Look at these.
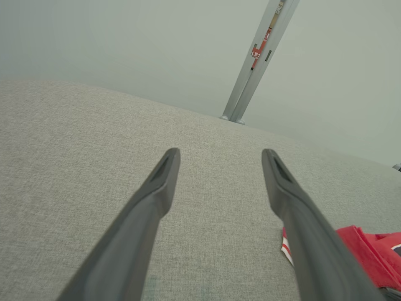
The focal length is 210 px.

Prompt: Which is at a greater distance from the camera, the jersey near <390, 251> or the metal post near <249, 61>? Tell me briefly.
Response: Farther: the metal post

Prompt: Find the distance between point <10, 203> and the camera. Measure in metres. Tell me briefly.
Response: 0.188 m from the camera.

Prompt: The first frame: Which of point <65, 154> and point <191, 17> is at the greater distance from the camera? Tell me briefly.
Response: Point <191, 17>.

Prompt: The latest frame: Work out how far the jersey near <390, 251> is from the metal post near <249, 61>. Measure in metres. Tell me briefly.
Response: ~0.587 m

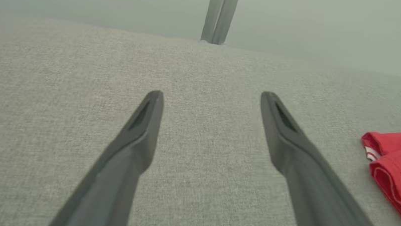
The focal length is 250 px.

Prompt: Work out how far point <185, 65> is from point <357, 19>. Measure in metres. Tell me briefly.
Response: Estimated: 0.717 m.

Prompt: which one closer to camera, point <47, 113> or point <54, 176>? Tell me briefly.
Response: Point <54, 176>, it seems.

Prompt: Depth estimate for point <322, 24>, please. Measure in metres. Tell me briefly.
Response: 0.730 m, roughly.

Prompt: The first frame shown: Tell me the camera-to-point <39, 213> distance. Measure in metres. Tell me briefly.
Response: Point <39, 213> sits about 0.189 m away.

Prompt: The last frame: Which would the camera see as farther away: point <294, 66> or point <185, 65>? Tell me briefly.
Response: Point <294, 66>.

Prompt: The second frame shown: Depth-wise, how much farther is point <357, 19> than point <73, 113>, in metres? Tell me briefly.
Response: Close to 0.519 m.

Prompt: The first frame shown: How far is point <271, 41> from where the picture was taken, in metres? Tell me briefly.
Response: It's 0.604 m away.

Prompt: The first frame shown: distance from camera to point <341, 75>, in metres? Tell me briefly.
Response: The depth is 0.677 m.

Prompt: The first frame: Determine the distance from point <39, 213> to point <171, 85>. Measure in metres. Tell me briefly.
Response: That's roughly 0.557 m.

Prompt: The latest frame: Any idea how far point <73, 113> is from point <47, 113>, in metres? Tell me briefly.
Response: About 0.020 m, straight-line.

